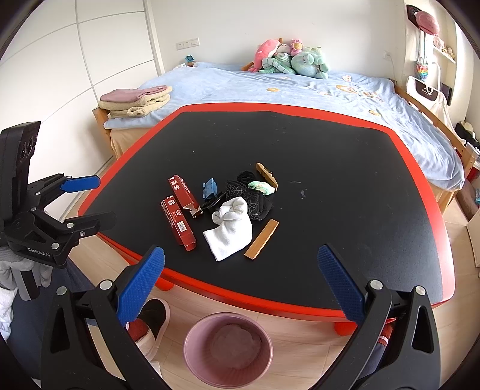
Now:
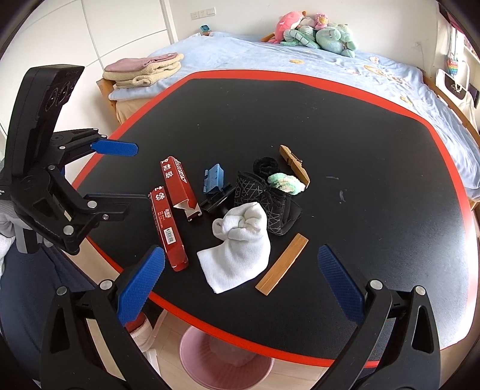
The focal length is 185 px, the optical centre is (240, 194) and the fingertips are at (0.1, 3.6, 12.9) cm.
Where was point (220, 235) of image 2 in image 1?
[217, 220]
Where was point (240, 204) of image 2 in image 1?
[230, 199]
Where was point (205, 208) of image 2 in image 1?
[205, 207]
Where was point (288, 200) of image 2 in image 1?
[261, 196]
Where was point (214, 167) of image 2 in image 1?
[209, 181]
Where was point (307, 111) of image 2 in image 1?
[278, 135]
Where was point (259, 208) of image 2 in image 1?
[242, 199]
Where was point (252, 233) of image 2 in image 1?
[238, 214]
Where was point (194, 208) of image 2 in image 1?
[197, 208]
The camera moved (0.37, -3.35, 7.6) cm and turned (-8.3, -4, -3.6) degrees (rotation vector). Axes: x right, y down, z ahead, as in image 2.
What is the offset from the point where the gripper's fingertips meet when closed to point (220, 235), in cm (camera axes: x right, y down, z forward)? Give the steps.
Match in image 1: (217, 220)
Lens distortion: small
Without the rotation = (217, 220) rotated by (8.3, 4, 3.6) degrees = (229, 192)
Parallax in y = 192 - 235 = -43 px
Pixels from centre = 192 - 194 = -2 px
Depth = (focal length * move down - pixels from centre * move ahead) / parallax = (185 * (-3.35) - (-2) * 7.6) / (-43) = (-619.75 - (-15.2)) / (-43) = -604.55 / (-43) = 14.1 cm
Right of the camera = (x - centre x) * depth / focal length = (220 - 240) * 14.1 / 185 = -1.5 cm
Down from the camera = (y - centre y) * depth / focal length = (235 - 194) * 14.1 / 185 = 3.1 cm
Offset = (right, down, depth) - fingertips = (-1.5, 3.1, 14.1) - (0.1, 3.6, 12.9) = (-1.6, -0.5, 1.2) cm
Is that point where the fingertips would close? maybe
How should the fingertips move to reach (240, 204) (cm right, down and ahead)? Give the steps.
Match in image 1: (230, 199)
Lens distortion: small
Without the rotation = (230, 199) rotated by (8.3, 4, 3.6) degrees = (243, 172)
Parallax in y = 172 - 204 = -32 px
Pixels from centre = 172 - 194 = -22 px
Depth = (focal length * move down - pixels from centre * move ahead) / parallax = (185 * (-3.35) - (-22) * 7.6) / (-32) = (-619.75 - (-167.2)) / (-32) = -452.55 / (-32) = 14.1 cm
Right of the camera = (x - centre x) * depth / focal length = (240 - 240) * 14.1 / 185 = 0.0 cm
Down from the camera = (y - centre y) * depth / focal length = (204 - 194) * 14.1 / 185 = 0.8 cm
Offset = (right, down, depth) - fingertips = (0.0, 0.8, 14.1) - (0.1, 3.6, 12.9) = (-0.1, -2.8, 1.2) cm
Is that point where the fingertips would close? no
